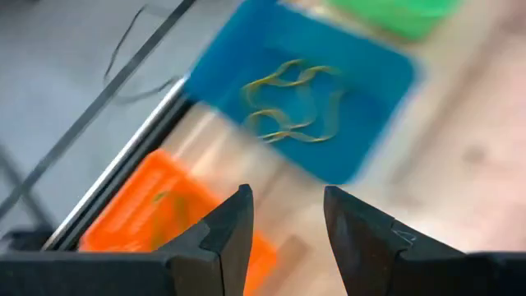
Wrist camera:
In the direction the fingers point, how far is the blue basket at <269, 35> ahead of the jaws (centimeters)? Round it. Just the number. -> 24
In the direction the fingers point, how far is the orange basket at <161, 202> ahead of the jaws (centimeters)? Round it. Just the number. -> 16
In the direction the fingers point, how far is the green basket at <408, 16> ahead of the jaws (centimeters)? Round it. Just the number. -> 18
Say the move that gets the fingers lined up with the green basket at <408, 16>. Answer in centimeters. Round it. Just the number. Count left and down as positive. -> (-13, -9)
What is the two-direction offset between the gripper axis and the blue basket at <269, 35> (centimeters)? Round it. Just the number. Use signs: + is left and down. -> (+1, -8)
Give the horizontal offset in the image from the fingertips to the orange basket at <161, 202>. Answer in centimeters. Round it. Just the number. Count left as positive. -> +12
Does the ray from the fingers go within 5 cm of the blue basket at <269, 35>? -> No.
